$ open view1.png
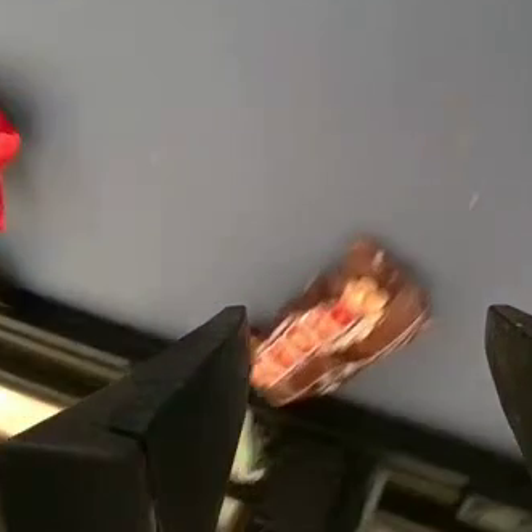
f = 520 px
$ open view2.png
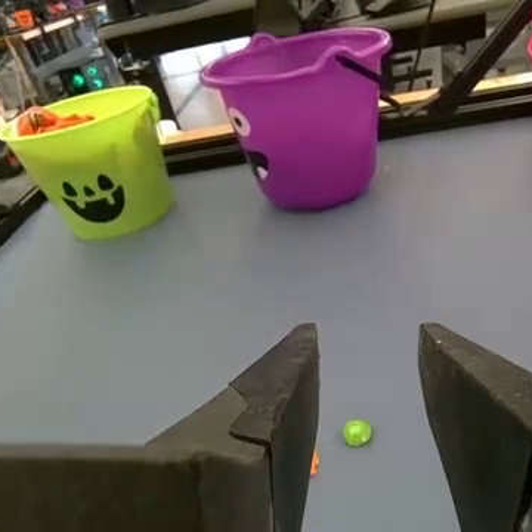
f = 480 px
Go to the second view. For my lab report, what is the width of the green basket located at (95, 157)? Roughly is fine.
Best guess: 120 mm.
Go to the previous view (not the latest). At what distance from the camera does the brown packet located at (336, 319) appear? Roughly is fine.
Its depth is about 187 mm.
